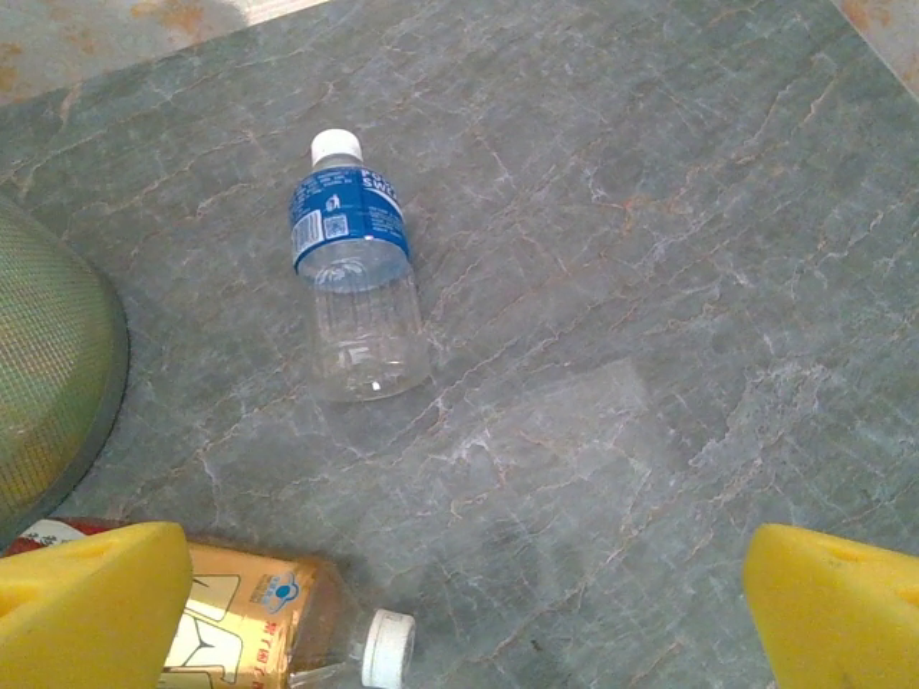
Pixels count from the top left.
[request] Is the blue-labelled bottle located at column 352, row 280 past the 30 cm mark from the gripper's fingertips when measured in a straight line? Answer yes or no.
[reply] no
[request] Would moving the gripper ahead by 10 cm carry its fingertips past the orange-labelled bottle located at column 244, row 632? Answer yes or no.
[reply] yes
[request] What vertical direction in the picture is the blue-labelled bottle located at column 352, row 280 from the orange-labelled bottle located at column 244, row 632, up or down?
[reply] up
[request] How should the gripper move laterally to back off from the orange-labelled bottle located at column 244, row 632: to the right or to the left?
[reply] right
